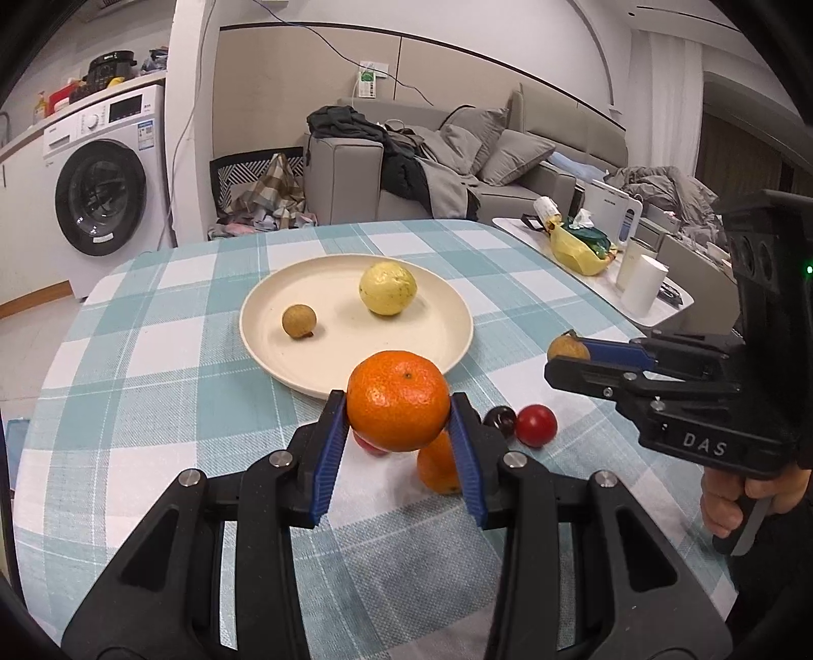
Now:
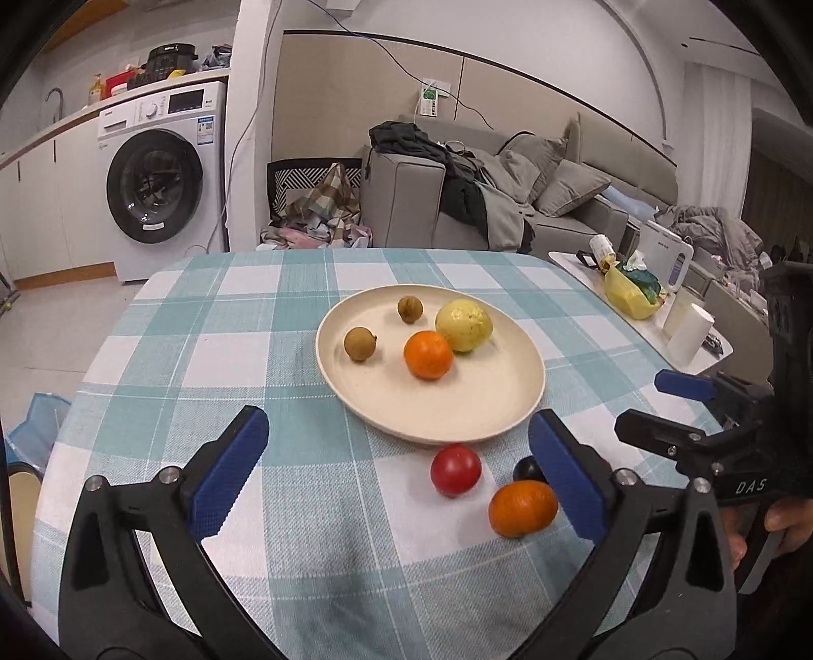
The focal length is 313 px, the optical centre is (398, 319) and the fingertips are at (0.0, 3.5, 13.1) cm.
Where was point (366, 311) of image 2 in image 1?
[291, 285]
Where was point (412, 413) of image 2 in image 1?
[335, 375]
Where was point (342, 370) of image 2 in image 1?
[267, 342]
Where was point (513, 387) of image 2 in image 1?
[441, 341]
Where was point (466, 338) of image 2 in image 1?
[395, 300]
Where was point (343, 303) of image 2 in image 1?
[268, 279]
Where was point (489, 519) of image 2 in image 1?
[417, 475]
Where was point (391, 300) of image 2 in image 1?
[316, 272]
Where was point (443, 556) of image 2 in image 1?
[374, 517]
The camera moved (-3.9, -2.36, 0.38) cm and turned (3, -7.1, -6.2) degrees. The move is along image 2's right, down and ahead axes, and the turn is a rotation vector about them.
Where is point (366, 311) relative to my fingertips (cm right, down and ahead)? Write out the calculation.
Same point in image 1: (291, 285)
Lens distortion: too large to triangulate
Depth ≈ 37.2 cm
Right of the camera = (x − centre x) × depth ÷ focal length = (366 − 398) × 37.2 ÷ 313 = -3.8 cm
Down from the camera = (y − centre y) × depth ÷ focal length = (311 − 319) × 37.2 ÷ 313 = -1.0 cm
From the fingertips = (right, down, depth) − fingertips = (-3.8, -1.0, 37.2) − (0.0, 3.5, 13.1) = (-3.8, -4.5, 24.1) cm
If I closed now, would that point be between the fingertips? no
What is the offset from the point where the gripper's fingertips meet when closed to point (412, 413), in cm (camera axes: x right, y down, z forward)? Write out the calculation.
Same point in image 1: (335, 375)
Lens distortion: small
Without the rotation = (335, 375) rotated by (-3, 7.1, 6.2) degrees = (368, 386)
Shift in x = 368 − 412 = -44 px
Pixels from centre = 368 − 398 = -30 px
Depth = (focal length × move right − pixels from centre × move ahead) ÷ shift = (313 × (-3.9) − (-30) × 0.38) ÷ (-44) = (-1220.7 − (-11.4)) ÷ (-44) = -1209.3 ÷ (-44) = 27.5 cm
Right of the camera ≈ 1.2 cm
Down from the camera ≈ 8.5 cm
From the fingertips = (right, down, depth) − fingertips = (1.2, 8.5, 27.5) − (0.0, 3.5, 13.1) = (1.2, 5.0, 14.4) cm
If I closed now, would that point be between the fingertips? no
